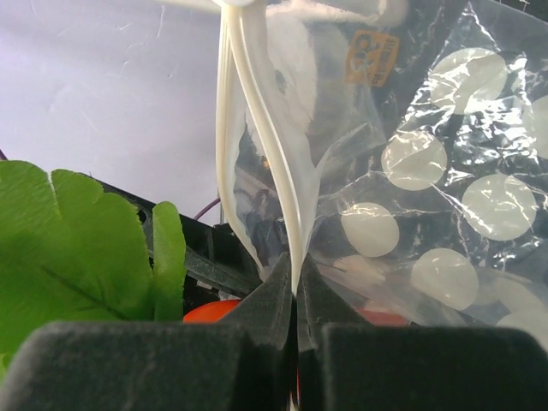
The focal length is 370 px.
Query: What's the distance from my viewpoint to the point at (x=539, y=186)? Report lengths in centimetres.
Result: 29.3
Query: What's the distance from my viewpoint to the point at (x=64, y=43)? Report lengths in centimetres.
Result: 63.6
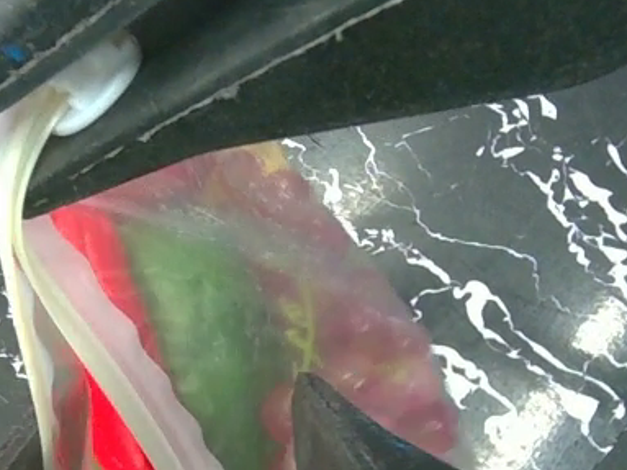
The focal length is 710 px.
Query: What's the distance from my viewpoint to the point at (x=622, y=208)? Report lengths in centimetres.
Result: 42.2
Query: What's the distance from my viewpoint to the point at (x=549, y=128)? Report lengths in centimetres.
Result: 43.4
